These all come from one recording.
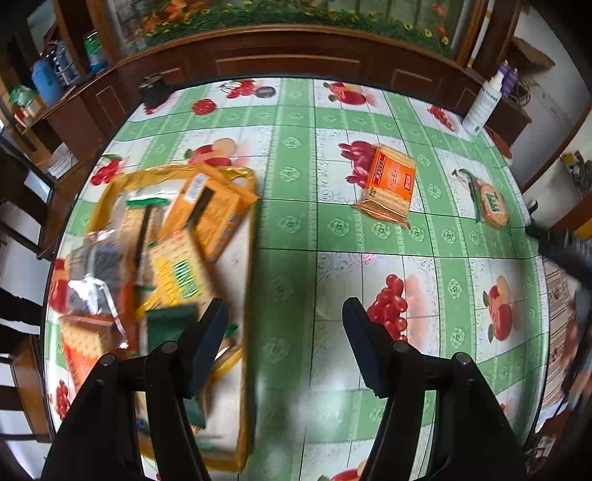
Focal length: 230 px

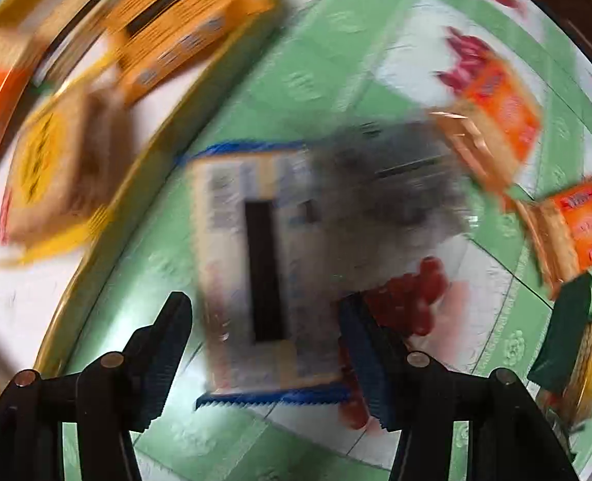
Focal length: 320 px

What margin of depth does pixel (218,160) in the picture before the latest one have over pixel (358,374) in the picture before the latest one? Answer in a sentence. Subtracting the depth of pixel (358,374) in the picture before the latest one from that of pixel (218,160) in the picture before the latest one gives 0.096 metres.
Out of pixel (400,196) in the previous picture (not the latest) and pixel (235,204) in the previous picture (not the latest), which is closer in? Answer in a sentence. Looking at pixel (400,196) in the previous picture (not the latest) and pixel (235,204) in the previous picture (not the latest), the camera sits closer to pixel (235,204) in the previous picture (not the latest).
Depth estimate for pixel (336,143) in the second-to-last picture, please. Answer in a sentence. Measured from the camera, pixel (336,143) in the second-to-last picture is 0.277 metres away.
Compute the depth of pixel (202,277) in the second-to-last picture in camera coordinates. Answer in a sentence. The z-distance from the camera to pixel (202,277) in the second-to-last picture is 0.165 metres.
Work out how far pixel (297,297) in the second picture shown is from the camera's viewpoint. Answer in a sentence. The distance from the camera to pixel (297,297) in the second picture shown is 0.121 metres.
